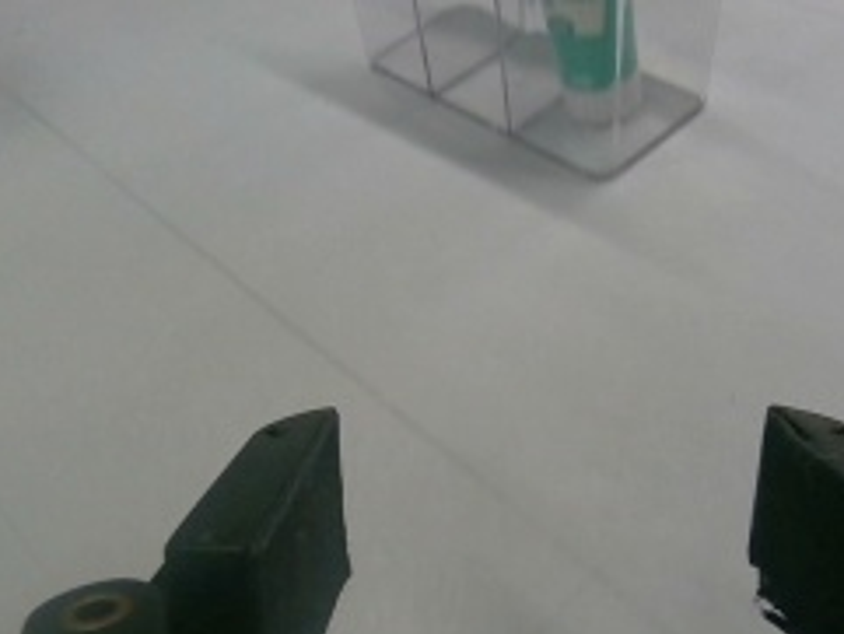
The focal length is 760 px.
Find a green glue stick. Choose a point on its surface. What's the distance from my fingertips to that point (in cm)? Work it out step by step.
Where the fingertips would meet: at (542, 464), depth ≈ 11.2 cm
Green glue stick: at (604, 61), depth ≈ 22.3 cm
Forward = object depth - fingertip depth = 22.3 - 11.2 = 11.1 cm
Right of the fingertips ≈ 2.7 cm
Down from the fingertips ≈ -11.2 cm
Distance = sqrt(forward^2 + right^2 + down^2) = sqrt(11.1^2 + 2.7^2 + (-11.2)^2) = 16.0 cm
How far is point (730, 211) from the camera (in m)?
0.23
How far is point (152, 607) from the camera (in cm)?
6.7
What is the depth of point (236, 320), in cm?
23.3
